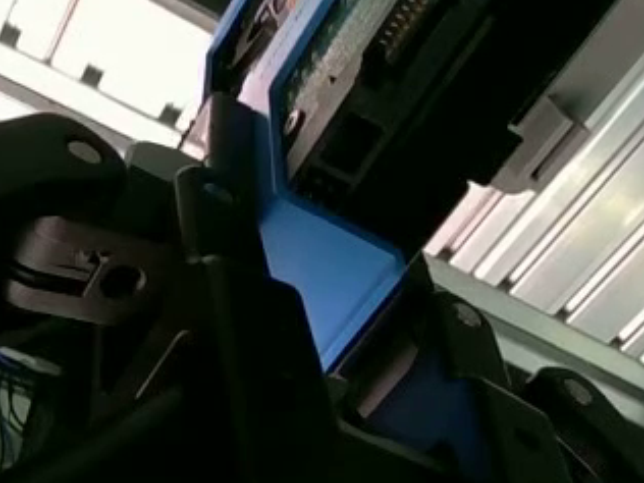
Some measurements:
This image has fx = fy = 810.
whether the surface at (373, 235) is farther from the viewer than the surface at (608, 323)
no
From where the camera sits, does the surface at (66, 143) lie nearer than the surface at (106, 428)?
no
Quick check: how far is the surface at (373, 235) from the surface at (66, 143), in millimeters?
50
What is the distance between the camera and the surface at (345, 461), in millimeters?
77
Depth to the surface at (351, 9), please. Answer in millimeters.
142
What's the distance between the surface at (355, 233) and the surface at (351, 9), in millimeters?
42
